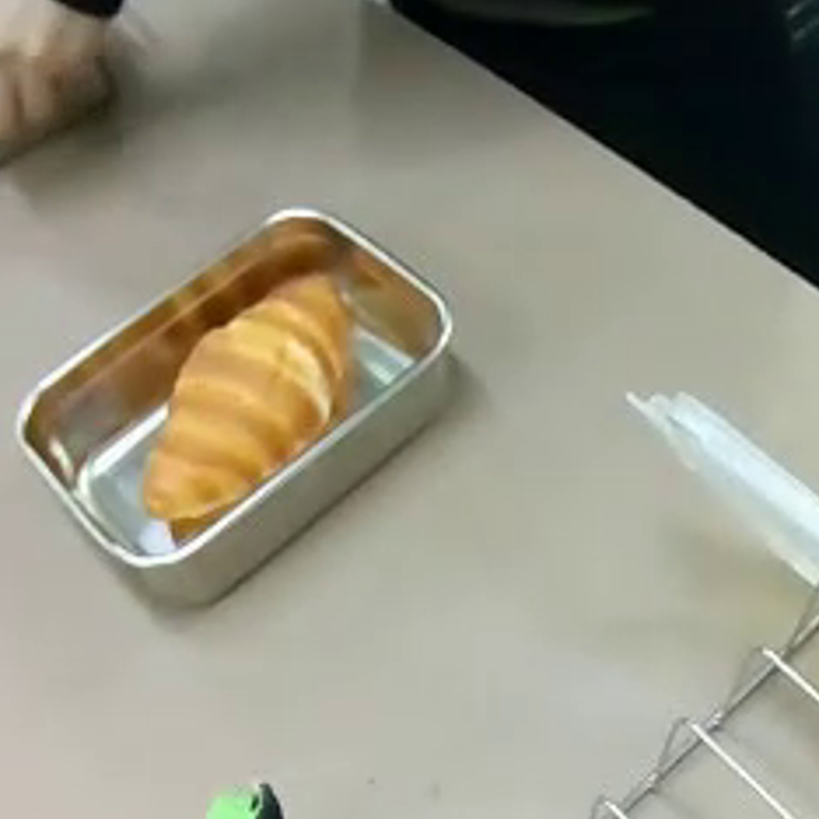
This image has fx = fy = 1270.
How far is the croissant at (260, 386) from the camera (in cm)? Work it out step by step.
Actual size ≈ 12.8 cm
Opposite edges: (141, 484), (348, 316)
Size in pixels = √((348 - 141)² + (484 - 316)²) = 267 px
Depth = focal length × actual size / size in pixels = 1270 × 12.8 / 267 = 60.9 cm
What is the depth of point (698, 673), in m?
0.515
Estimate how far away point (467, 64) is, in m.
0.747
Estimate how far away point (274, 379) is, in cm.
56.7
